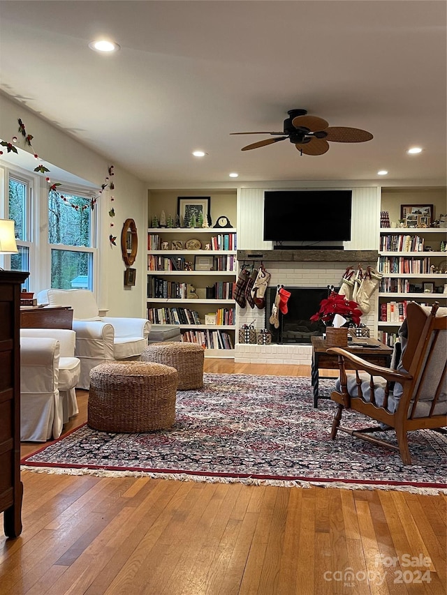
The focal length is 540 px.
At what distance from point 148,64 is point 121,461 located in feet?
8.47

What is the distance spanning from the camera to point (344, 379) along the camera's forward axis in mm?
3461

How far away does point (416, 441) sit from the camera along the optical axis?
140 inches

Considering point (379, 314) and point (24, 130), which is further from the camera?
point (379, 314)

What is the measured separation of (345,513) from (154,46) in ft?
9.44

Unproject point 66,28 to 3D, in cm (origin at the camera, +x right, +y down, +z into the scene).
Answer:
(-92, -157, 316)

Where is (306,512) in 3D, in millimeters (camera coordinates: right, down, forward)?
(375, 975, 2447)

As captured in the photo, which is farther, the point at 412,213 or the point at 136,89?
the point at 412,213

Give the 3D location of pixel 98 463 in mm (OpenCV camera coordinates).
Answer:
(-702, 937, 3043)

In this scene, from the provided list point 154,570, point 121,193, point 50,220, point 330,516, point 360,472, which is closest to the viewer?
point 154,570

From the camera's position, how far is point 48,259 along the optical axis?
18.9ft

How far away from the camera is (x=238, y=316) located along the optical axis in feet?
25.3

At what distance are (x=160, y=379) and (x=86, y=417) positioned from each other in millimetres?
882

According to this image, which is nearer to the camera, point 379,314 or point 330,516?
point 330,516

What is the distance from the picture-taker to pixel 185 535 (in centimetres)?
220

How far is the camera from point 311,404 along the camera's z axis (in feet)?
15.2

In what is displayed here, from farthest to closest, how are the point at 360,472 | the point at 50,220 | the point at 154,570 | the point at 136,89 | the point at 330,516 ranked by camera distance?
the point at 50,220 → the point at 136,89 → the point at 360,472 → the point at 330,516 → the point at 154,570

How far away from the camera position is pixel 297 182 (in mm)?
7523

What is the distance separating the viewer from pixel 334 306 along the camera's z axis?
440cm

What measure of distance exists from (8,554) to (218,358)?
5821mm

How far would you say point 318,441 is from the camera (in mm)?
3496

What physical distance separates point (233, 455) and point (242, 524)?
0.91 metres

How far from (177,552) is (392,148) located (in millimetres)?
4919
